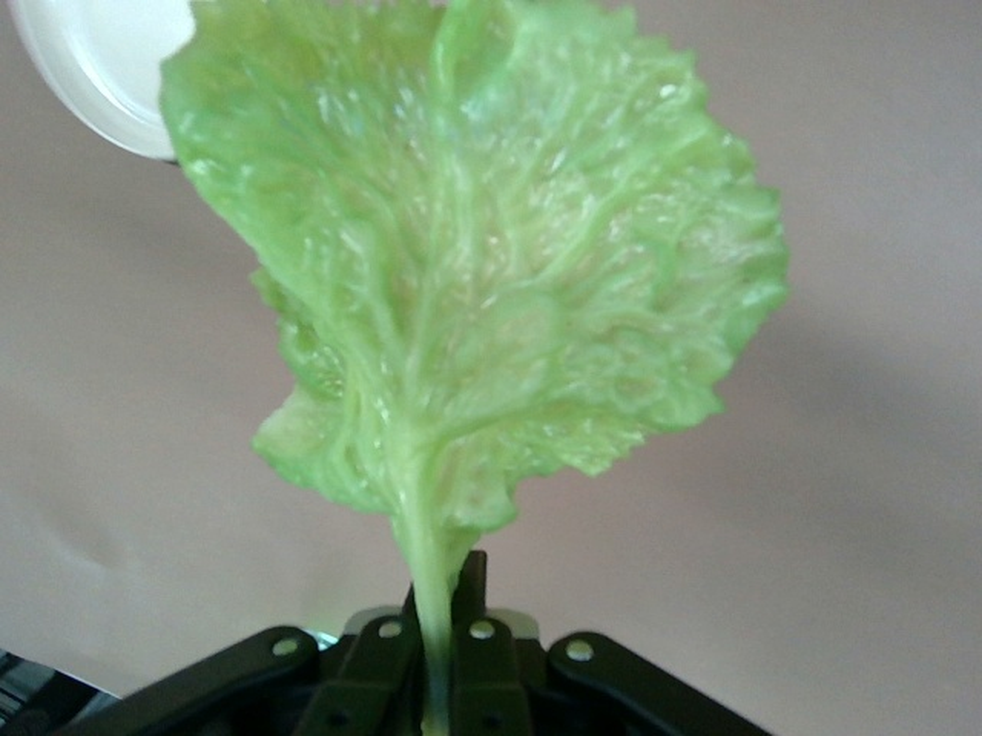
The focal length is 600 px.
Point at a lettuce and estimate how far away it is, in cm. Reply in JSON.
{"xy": [502, 221], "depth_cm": 9.8}
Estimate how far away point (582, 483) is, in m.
0.505
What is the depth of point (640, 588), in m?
0.534
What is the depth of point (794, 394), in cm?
43.6
